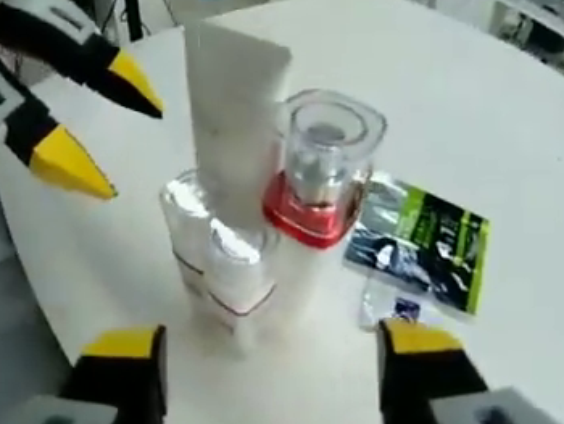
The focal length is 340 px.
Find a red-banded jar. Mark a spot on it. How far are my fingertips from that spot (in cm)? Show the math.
Where the fingertips would meet: at (301, 312), depth ≈ 12.8 cm
Red-banded jar: at (323, 184), depth ≈ 12.6 cm
Forward = object depth - fingertip depth = 12.6 - 12.8 = -0.2 cm
Right of the fingertips ≈ 0.7 cm
Down from the fingertips ≈ -5.1 cm
Total distance = √(forward² + right² + down²) = √((-0.2)² + 0.7² + (-5.1)²) = 5.2 cm
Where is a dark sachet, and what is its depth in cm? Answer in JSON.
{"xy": [426, 241], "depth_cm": 27.7}
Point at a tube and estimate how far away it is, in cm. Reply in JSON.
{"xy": [232, 120], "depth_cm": 14.0}
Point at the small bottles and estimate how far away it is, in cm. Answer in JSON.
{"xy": [215, 249], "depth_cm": 13.3}
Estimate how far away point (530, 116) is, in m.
0.469
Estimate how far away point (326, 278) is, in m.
0.253
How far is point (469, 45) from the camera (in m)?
0.691
